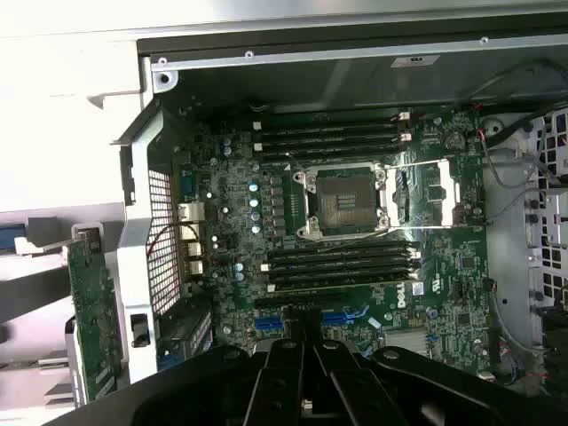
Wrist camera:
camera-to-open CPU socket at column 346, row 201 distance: 35.2cm
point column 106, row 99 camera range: 20.3cm
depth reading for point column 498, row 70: 26.7cm
